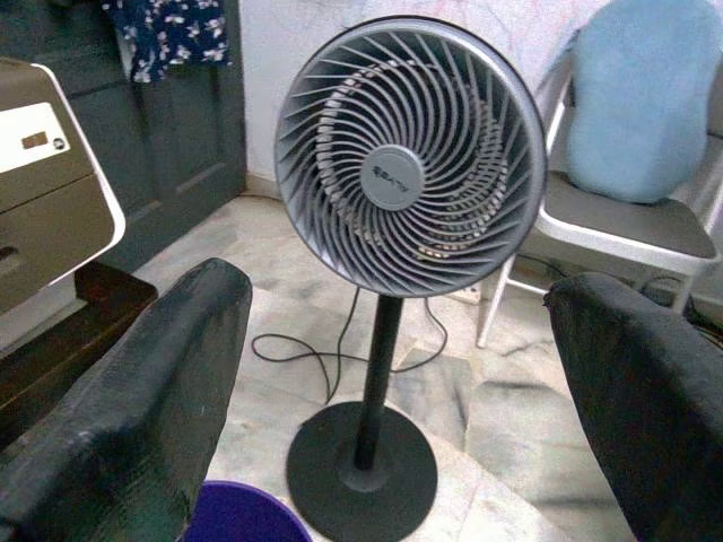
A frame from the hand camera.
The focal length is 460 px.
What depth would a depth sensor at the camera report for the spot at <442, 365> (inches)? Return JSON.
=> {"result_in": 44.7}
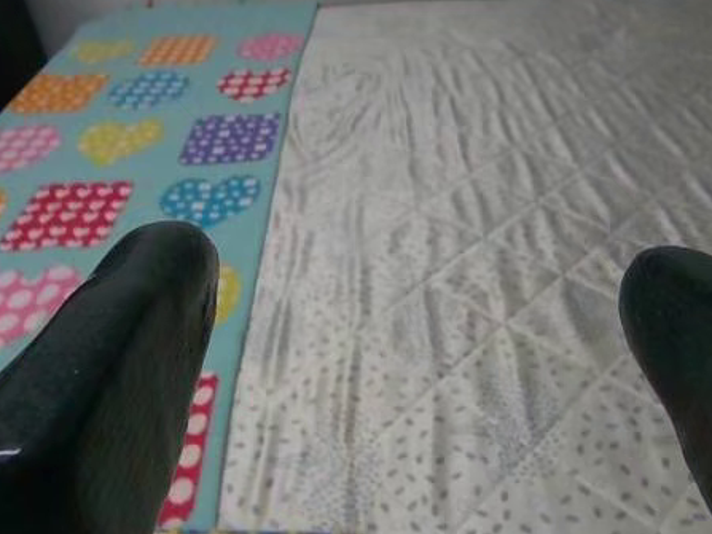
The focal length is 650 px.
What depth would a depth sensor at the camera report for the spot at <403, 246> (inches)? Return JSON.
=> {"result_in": 27.9}
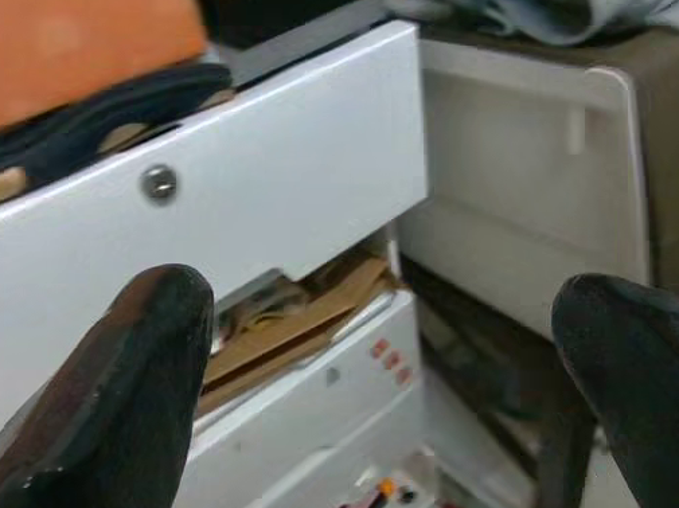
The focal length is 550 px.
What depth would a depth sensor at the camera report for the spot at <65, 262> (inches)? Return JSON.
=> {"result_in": 11.6}
